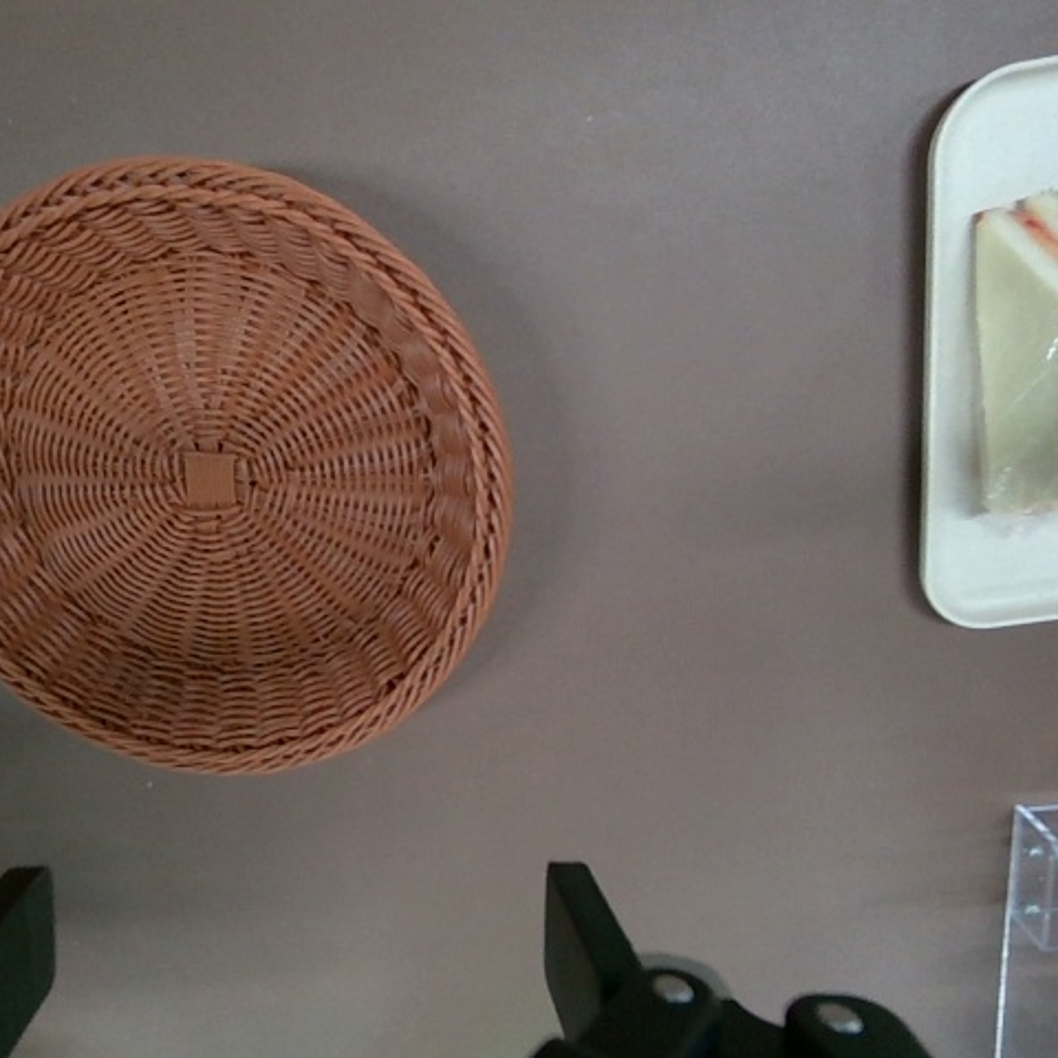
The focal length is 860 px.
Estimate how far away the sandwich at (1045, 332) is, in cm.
39.2
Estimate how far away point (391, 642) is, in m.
0.438
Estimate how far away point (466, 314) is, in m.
0.416
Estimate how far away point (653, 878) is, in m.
0.513
